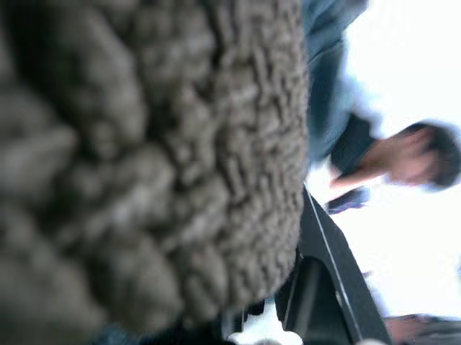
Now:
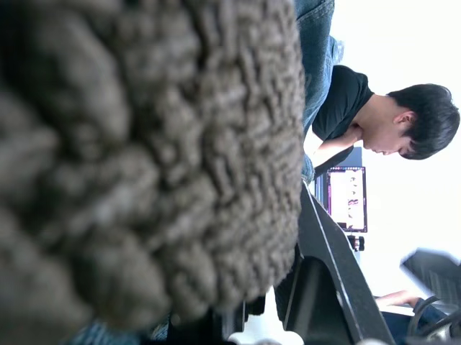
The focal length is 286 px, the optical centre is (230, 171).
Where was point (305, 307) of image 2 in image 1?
on the gripper
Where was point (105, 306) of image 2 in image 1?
on the gripper
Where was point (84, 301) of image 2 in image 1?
on the gripper
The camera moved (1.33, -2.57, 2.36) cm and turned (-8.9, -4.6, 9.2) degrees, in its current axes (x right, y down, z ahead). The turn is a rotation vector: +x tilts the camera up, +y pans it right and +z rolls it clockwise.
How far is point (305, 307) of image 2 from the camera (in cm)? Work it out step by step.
Same point in image 1: it moves with the camera, so can't triangulate
Depth ≈ 6.9 cm
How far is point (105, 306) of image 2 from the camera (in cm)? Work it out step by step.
Same point in image 1: it moves with the camera, so can't triangulate
Depth ≈ 4.6 cm
